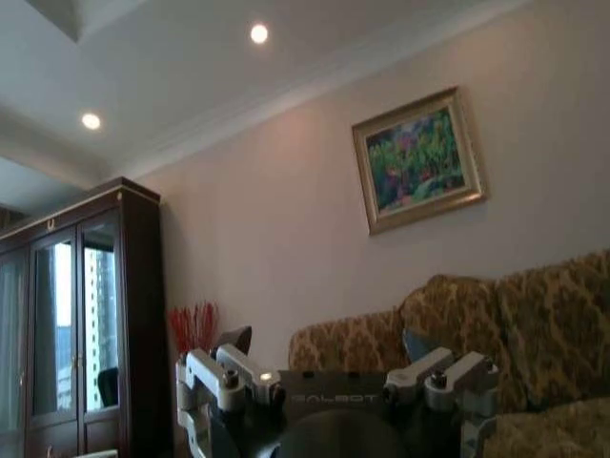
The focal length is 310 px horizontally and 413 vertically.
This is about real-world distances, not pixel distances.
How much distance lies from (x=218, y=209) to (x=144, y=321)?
0.888 meters

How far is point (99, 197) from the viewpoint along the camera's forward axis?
249.5 centimetres

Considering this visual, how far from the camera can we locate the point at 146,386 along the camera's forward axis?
7.667ft

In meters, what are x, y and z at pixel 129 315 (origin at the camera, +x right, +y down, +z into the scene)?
(-1.338, 0.467, 2.303)

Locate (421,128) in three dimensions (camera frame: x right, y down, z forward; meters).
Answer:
(0.832, -0.569, 2.257)

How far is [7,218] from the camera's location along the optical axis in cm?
301.5

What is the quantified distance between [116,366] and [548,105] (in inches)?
131.55

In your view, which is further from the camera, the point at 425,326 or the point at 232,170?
the point at 232,170

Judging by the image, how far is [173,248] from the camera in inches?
108.80

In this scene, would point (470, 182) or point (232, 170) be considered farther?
point (232, 170)

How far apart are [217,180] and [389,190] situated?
4.813 ft

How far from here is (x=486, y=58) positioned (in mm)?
2207

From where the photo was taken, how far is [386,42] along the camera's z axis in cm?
240.7

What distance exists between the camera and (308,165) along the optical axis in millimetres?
2491

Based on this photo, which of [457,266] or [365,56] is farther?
[365,56]

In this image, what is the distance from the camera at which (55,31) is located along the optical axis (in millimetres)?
1899

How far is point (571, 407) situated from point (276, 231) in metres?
1.917

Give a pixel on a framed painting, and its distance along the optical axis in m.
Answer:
(418, 157), 2.246 m
